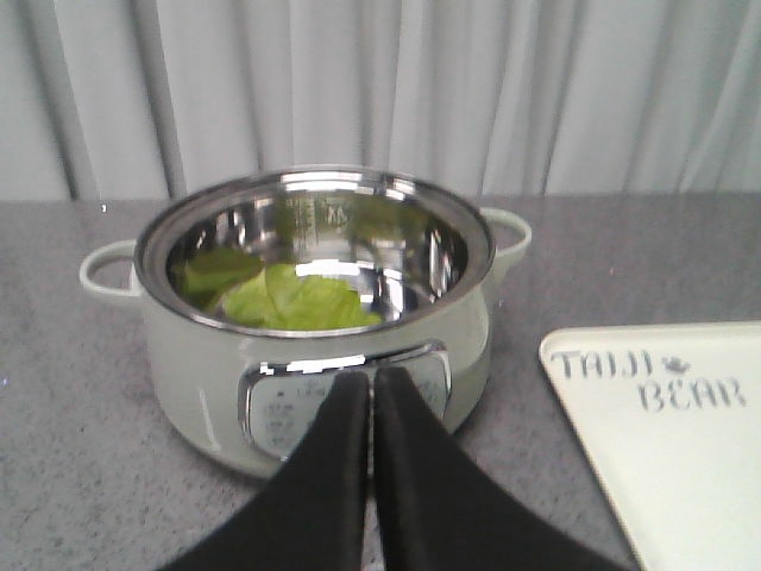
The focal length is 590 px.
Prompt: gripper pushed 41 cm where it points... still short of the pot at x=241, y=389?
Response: no

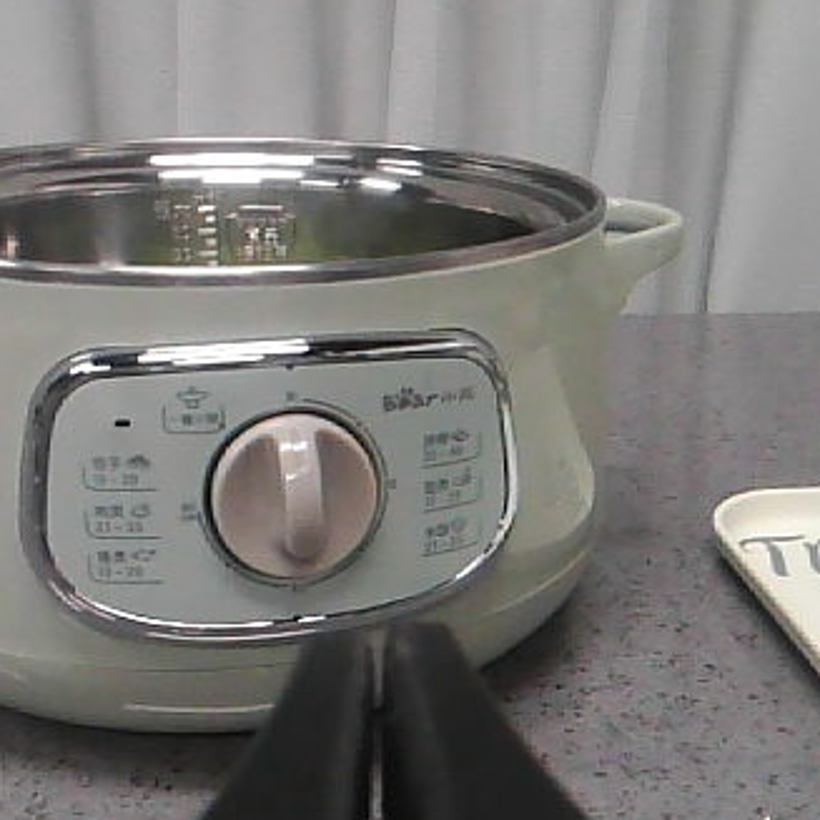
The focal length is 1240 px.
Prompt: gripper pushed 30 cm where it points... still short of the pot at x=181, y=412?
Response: no

